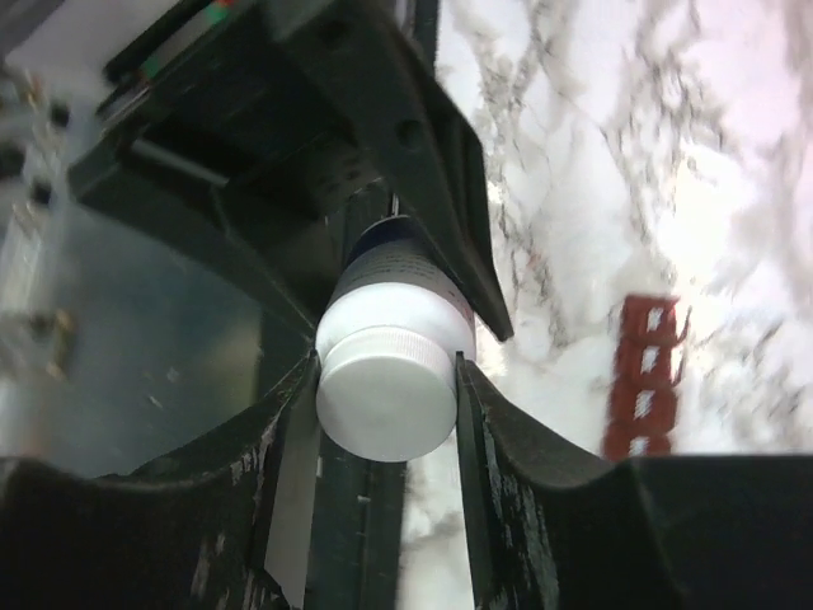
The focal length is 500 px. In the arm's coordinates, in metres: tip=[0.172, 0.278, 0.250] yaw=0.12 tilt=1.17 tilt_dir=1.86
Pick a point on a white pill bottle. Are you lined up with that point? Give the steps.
White pill bottle: pixel (396, 324)
Going straight down, the gripper lands at: (389, 373)
Offset right in the picture ≈ 0.008 m
Offset up in the picture ≈ 0.012 m
Picture right, in the arm's axes = (cos(yaw), sin(yaw)) = (cos(0.12), sin(0.12)) = (0.993, 0.120)
Picture up, in the arm's axes = (-sin(yaw), cos(yaw)) = (-0.120, 0.993)
Move = offset right × picture right + offset up × picture up = 0.008 × (0.993, 0.120) + 0.012 × (-0.120, 0.993) = (0.007, 0.013) m
New position = tip + move = (0.172, 0.278) + (0.007, 0.013) = (0.179, 0.291) m
Length of the move = √(0.007² + 0.013²) = 0.015 m
Lined up (within 0.02 m)? 0.015 < 0.02, so yes
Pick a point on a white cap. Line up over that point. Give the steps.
White cap: pixel (385, 394)
Going straight down, the gripper lands at: (389, 373)
Offset right in the picture ≈ 0.006 m
Offset up in the picture ≈ -0.008 m
Picture right, in the arm's axes = (cos(yaw), sin(yaw)) = (cos(0.12), sin(0.12)) = (0.993, 0.120)
Picture up, in the arm's axes = (-sin(yaw), cos(yaw)) = (-0.120, 0.993)
Move = offset right × picture right + offset up × picture up = 0.006 × (0.993, 0.120) + (-0.008) × (-0.120, 0.993) = (0.007, -0.007) m
New position = tip + move = (0.172, 0.278) + (0.007, -0.007) = (0.179, 0.271) m
Length of the move = √(0.007² + (-0.007)²) = 0.010 m
Lined up before the move (within 0.02 m)? 0.010 < 0.02, so yes
